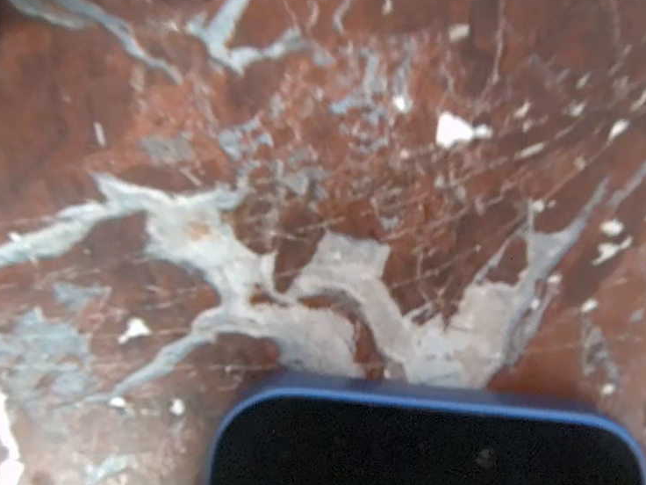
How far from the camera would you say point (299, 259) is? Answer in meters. Roughly 0.102 meters
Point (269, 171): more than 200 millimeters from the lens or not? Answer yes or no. No
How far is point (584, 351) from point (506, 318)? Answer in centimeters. Roughly 1.6 centimeters
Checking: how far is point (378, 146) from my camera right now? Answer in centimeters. Roughly 9.9 centimeters
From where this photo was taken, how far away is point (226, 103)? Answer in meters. Roughly 0.100 meters
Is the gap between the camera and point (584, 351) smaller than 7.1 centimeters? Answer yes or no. No
